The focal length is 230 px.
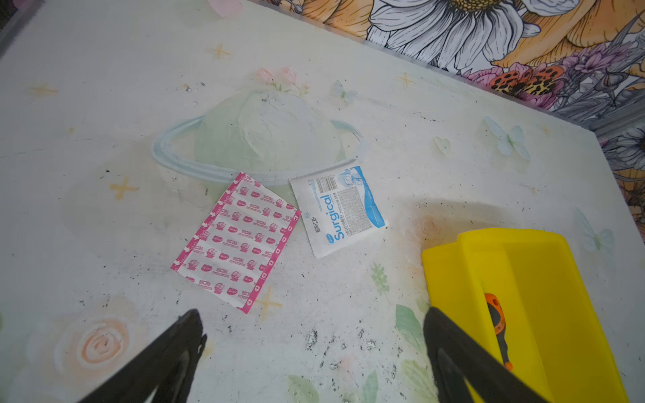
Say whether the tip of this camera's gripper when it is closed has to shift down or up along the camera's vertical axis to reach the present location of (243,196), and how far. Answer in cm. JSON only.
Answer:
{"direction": "up", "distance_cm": 4.9}

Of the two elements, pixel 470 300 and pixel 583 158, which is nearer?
pixel 470 300

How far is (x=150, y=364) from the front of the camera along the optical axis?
2.62 inches

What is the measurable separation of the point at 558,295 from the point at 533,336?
0.066 metres

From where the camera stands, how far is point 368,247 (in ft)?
0.966

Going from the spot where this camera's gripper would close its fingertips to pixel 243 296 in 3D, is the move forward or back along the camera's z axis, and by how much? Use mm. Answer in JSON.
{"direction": "forward", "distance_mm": 137}

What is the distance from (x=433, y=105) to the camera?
17.09 inches

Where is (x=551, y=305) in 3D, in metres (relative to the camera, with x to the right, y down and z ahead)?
(0.313, 0.138, 0.300)

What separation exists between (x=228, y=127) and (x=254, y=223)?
12.5 cm

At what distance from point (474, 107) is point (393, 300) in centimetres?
41.9

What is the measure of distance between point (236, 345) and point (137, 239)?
0.138 meters

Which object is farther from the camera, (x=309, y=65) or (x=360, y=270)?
(x=309, y=65)

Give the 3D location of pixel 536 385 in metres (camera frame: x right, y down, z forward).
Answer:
(0.286, 0.231, 0.293)

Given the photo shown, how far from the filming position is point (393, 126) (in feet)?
1.258

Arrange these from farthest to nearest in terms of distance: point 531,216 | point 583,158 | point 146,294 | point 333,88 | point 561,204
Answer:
point 583,158 > point 561,204 > point 531,216 > point 333,88 > point 146,294

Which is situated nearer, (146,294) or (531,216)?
(146,294)

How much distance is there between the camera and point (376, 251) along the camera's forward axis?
29.6 cm

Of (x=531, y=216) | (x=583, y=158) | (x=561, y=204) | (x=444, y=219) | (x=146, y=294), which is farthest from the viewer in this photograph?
(x=583, y=158)

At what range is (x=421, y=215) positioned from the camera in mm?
337

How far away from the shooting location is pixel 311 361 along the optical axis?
232mm

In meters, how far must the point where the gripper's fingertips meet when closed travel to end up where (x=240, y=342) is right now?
0.168

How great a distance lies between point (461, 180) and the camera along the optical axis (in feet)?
1.270

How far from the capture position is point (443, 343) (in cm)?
8.4

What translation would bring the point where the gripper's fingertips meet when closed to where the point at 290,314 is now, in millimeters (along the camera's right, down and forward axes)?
(-26, 68, 147)

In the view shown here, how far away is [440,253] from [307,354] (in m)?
0.190

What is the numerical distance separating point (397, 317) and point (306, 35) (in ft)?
1.420

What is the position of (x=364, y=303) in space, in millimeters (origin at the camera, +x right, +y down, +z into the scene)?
(58, 121, 268)
